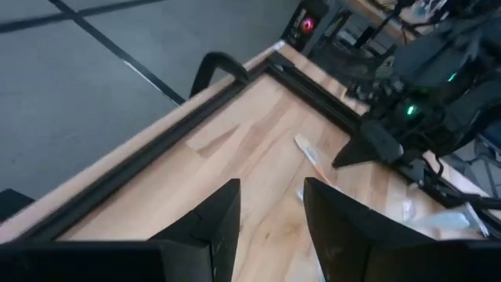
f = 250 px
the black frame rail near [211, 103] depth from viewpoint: 43cm
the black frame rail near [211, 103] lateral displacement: Left by 8cm
